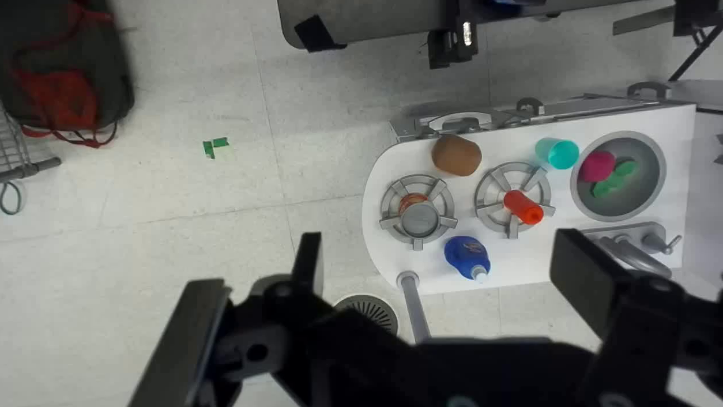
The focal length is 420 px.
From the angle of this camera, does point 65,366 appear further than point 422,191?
Yes

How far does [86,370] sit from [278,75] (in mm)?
1192

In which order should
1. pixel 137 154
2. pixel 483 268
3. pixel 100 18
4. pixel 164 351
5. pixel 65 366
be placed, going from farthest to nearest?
pixel 65 366
pixel 137 154
pixel 100 18
pixel 483 268
pixel 164 351

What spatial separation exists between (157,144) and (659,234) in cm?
123.8

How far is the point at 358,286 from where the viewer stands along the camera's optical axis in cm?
133.5

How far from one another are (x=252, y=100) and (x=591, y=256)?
45.06 inches

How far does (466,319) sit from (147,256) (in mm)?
1021

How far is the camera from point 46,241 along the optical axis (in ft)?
4.275

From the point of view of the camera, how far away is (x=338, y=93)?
1.160 m

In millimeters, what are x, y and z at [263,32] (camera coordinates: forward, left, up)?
(1116, 259, 451)

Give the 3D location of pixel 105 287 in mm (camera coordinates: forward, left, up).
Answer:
(1345, 810, -268)

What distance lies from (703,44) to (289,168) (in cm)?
108.2

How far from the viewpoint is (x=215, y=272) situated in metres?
1.324

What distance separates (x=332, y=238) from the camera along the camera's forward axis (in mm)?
1289

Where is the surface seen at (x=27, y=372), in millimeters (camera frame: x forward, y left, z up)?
(1446, 1135, -575)

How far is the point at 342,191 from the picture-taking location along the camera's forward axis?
1245 millimetres

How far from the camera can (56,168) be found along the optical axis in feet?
4.052

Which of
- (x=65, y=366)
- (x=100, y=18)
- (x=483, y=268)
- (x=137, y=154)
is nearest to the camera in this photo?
(x=483, y=268)

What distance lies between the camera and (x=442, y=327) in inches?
53.94

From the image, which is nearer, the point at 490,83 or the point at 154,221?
the point at 490,83

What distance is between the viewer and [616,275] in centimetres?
11.4

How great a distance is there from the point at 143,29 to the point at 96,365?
1.103m

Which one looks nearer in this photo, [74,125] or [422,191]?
[422,191]
